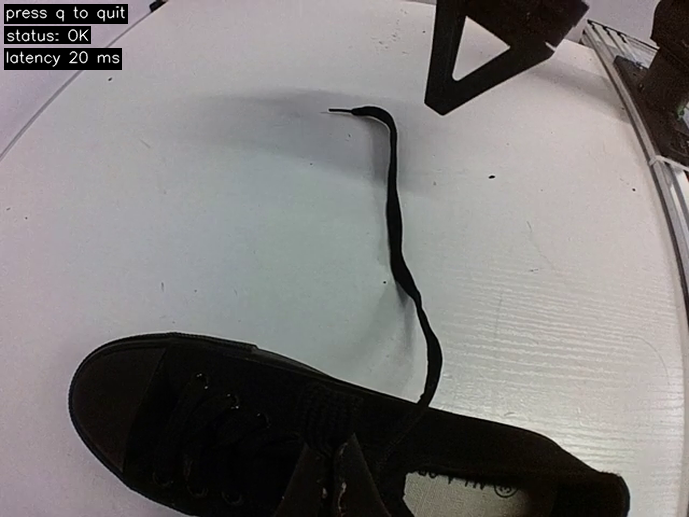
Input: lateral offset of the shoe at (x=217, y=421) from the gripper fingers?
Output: 4.8 centimeters left.
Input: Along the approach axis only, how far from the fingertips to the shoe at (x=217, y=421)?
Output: Roughly 2.7 centimeters.
